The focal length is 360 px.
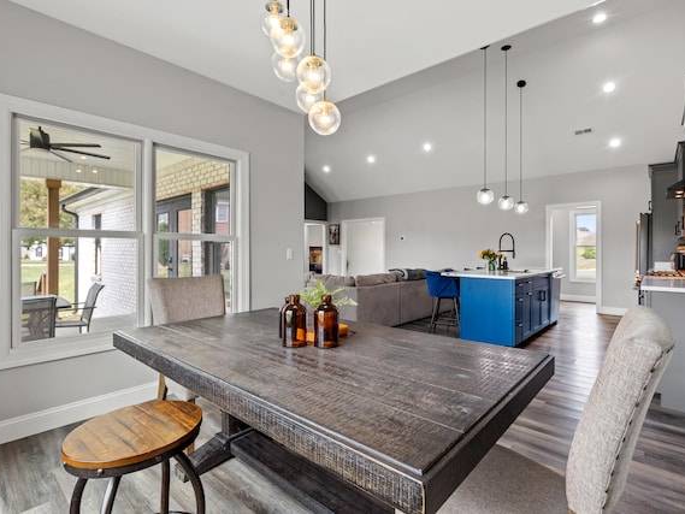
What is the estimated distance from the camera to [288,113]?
383 centimetres

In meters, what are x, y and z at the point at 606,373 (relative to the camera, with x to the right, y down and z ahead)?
(0.59, 0.26, 0.77)

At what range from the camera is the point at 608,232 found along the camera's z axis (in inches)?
259

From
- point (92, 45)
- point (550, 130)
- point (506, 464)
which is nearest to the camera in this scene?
point (506, 464)

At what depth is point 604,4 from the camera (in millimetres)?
3921

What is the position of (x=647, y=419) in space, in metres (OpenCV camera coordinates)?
(2.12, 1.13, 2.40)

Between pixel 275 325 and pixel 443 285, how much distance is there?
11.1ft

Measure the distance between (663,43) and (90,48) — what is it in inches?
252

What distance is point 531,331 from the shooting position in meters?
4.53

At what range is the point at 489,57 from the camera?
5062 millimetres

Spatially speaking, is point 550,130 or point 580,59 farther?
point 550,130

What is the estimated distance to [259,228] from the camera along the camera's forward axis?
356cm

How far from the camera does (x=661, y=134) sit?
5.57 metres

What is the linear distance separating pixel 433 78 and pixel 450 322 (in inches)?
155

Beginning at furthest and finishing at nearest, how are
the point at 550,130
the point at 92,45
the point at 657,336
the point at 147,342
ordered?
1. the point at 550,130
2. the point at 92,45
3. the point at 147,342
4. the point at 657,336

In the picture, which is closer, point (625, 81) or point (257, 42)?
point (257, 42)

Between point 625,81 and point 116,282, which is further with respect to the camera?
point 625,81

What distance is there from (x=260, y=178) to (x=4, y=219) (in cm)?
191

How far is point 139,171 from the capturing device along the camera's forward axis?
9.40 ft

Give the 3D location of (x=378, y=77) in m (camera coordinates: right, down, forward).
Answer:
(0.32, -1.56, 3.09)

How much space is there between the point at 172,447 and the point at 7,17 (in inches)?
111

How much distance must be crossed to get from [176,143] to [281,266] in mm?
1474

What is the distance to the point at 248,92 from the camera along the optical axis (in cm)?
343
